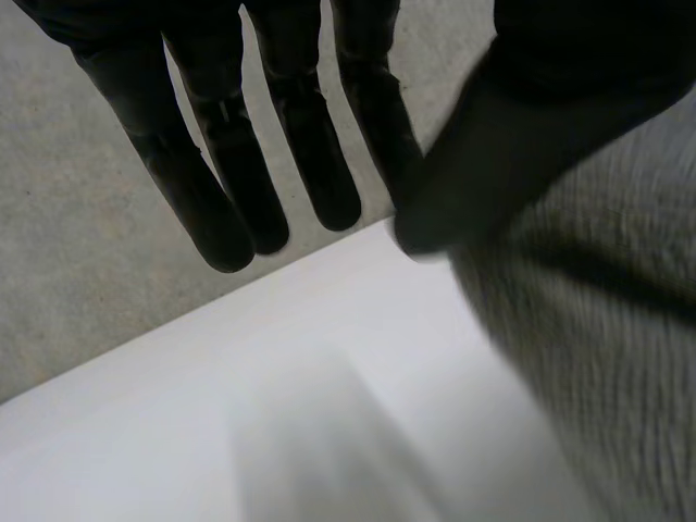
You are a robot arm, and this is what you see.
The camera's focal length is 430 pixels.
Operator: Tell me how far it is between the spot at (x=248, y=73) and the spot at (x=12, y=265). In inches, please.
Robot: ~14.6 inches.
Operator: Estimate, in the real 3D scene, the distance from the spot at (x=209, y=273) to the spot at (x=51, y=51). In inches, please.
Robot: ~12.2 inches.
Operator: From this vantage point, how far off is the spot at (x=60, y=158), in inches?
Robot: ~19.6 inches.
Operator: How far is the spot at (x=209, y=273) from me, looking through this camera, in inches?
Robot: ~23.2 inches.
